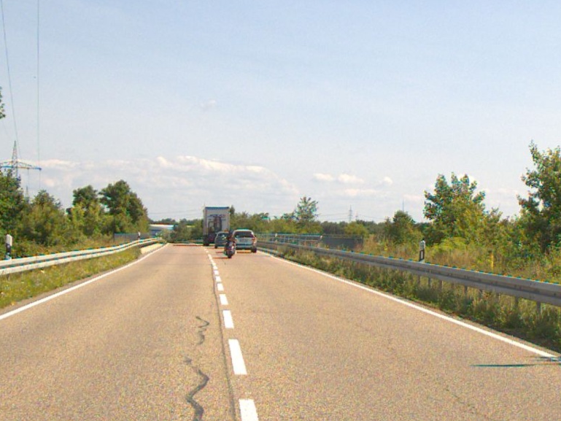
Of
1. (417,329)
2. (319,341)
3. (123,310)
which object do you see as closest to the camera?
(319,341)

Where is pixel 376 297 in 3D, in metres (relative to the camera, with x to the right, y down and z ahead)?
(2.22, 1.90, 26.97)

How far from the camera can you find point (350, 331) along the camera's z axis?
17.9m

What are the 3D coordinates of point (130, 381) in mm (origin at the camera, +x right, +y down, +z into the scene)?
(-1506, 1643, 11968)

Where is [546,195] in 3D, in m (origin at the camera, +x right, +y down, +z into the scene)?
(9.04, -0.51, 39.54)

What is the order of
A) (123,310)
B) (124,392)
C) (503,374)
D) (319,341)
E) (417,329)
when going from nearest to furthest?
(124,392) < (503,374) < (319,341) < (417,329) < (123,310)

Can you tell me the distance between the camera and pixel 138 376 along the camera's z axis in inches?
484

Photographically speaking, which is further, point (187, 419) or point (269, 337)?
point (269, 337)

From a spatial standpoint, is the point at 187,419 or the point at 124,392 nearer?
the point at 187,419

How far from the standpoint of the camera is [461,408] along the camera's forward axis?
10.3m

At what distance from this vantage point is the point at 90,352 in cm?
1477

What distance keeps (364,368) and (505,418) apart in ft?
11.7

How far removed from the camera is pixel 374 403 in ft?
34.4

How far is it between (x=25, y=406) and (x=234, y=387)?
2175 millimetres

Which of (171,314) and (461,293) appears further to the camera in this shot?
(461,293)

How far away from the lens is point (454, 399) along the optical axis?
35.1 ft

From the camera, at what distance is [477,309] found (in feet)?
67.4

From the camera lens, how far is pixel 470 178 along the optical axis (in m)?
59.7

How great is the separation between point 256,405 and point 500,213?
4846 centimetres

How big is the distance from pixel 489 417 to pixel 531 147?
3451 centimetres

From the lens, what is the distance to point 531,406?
1029 cm

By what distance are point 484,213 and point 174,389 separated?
48756mm

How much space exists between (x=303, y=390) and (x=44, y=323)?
340 inches
